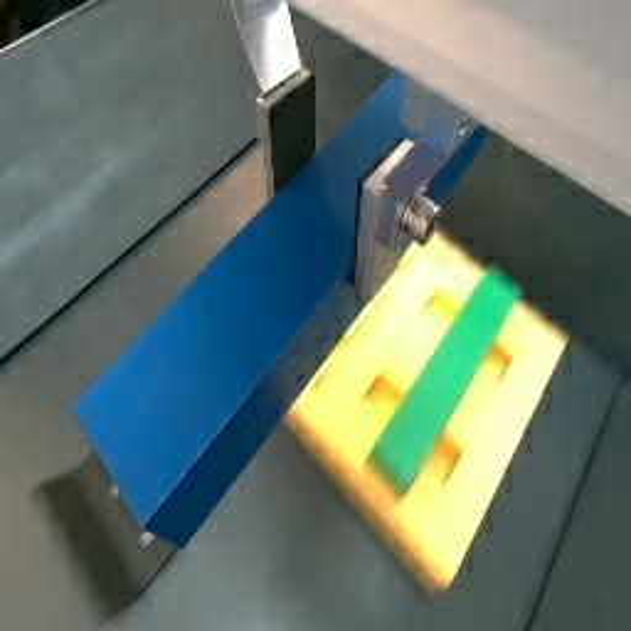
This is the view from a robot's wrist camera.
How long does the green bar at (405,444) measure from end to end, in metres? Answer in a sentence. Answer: The estimate for the length of the green bar at (405,444) is 0.200 m.
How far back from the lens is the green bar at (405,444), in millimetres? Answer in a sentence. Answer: The depth of the green bar at (405,444) is 324 mm.
